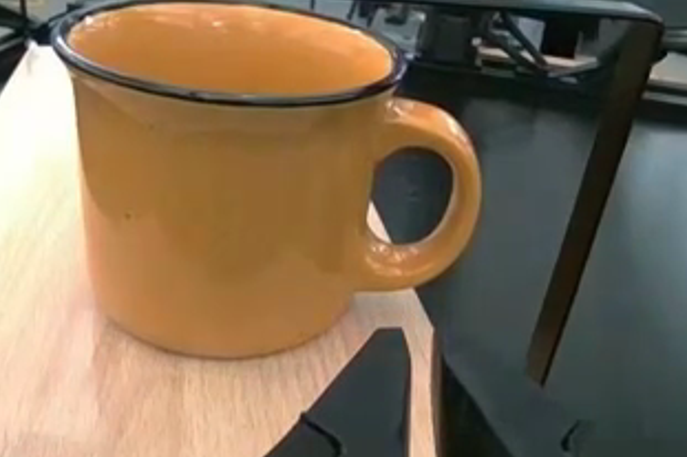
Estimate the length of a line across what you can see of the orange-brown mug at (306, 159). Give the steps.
Physical size ≈ 12.2 cm
Edge pixels: (82, 195), (464, 134)
Apparent size = √((464 - 82)² + (195 - 134)²) = 387 px
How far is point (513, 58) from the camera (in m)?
0.685
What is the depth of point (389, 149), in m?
0.234
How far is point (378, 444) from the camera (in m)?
0.068
